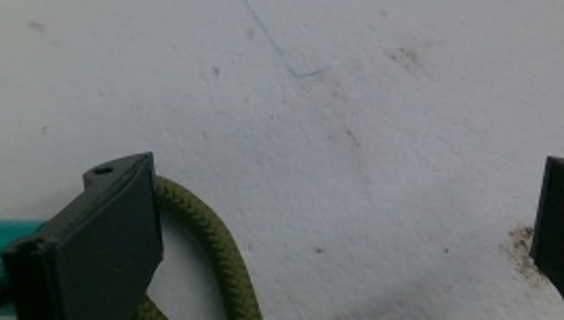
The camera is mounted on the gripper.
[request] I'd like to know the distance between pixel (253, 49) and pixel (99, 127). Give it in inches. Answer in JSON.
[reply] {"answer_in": 2.0}
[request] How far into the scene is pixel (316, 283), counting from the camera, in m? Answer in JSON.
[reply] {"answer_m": 0.111}
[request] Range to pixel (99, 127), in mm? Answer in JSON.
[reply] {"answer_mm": 116}
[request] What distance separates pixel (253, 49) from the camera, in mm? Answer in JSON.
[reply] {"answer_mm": 139}
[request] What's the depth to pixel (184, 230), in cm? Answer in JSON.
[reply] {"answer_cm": 11.2}
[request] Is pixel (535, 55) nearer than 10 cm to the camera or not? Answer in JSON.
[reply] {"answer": false}
